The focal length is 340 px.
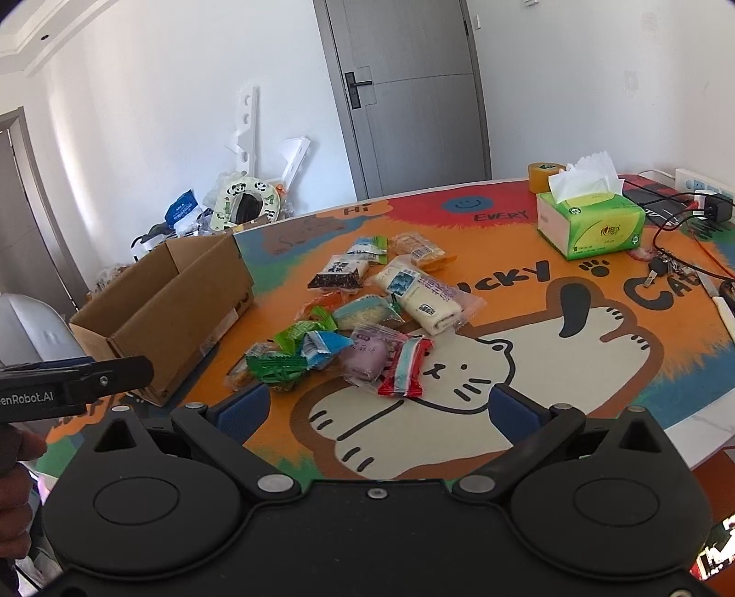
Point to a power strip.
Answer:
[703,186]

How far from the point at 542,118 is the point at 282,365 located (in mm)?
1403

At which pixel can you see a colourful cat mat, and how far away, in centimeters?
(551,349), 27.1 centimeters

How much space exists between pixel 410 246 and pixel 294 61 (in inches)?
70.78

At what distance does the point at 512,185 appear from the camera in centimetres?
63.4

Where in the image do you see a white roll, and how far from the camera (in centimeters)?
(425, 301), 32.0 centimeters

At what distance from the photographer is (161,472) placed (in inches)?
2.02

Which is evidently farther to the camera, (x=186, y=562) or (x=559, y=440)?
(x=559, y=440)

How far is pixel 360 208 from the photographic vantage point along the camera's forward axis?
667 mm

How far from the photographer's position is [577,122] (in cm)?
91.2

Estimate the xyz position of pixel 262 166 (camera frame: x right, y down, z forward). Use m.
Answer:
(-0.689, -0.822, 1.888)

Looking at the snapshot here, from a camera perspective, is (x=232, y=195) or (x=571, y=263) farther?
(x=232, y=195)

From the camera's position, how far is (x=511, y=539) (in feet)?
0.14

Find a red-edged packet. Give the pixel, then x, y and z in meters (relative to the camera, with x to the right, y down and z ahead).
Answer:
[407, 368], at (0.024, 0.051, 0.267)

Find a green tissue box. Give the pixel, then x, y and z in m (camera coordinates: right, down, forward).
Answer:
(593, 225), at (0.258, -0.092, 0.345)

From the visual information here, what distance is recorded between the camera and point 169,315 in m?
0.30

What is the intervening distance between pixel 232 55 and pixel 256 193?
0.91 meters

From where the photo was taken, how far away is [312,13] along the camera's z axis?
139.7 centimetres

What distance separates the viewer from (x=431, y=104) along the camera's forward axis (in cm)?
175.2

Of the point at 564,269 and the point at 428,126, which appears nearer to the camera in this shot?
the point at 564,269

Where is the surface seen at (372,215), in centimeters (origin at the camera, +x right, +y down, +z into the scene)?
(-0.8, -15.9, 61.4)

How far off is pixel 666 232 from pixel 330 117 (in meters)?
1.83
